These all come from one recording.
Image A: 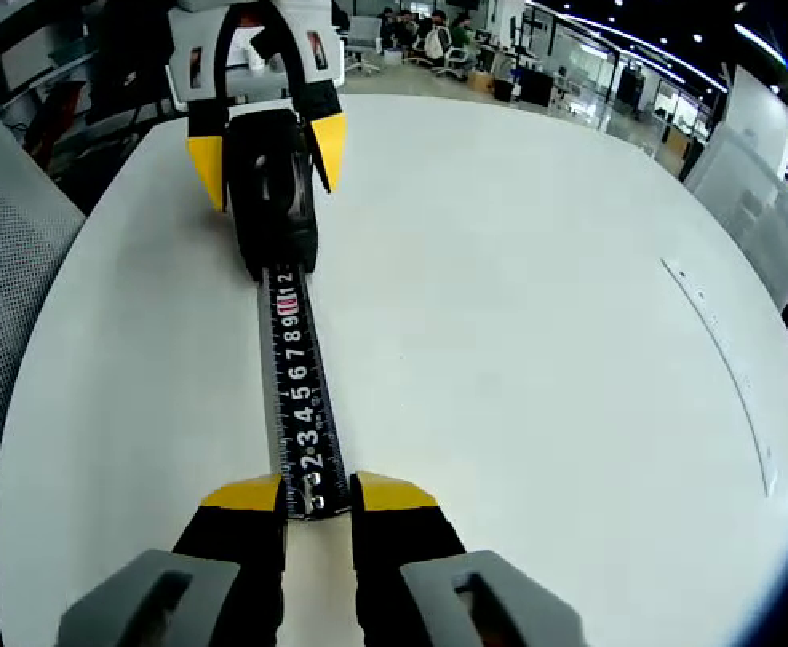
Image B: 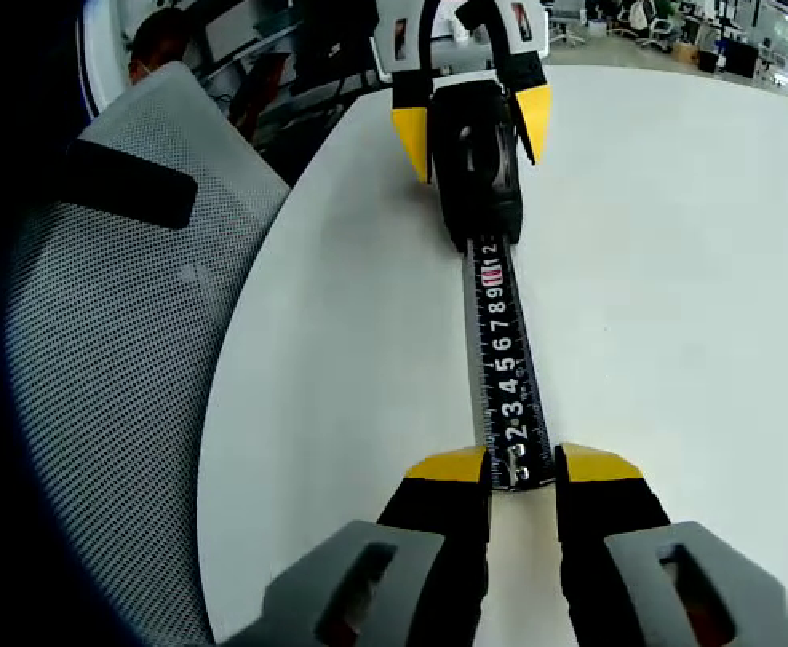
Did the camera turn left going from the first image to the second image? Yes
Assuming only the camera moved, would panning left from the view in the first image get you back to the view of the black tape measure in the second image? Yes
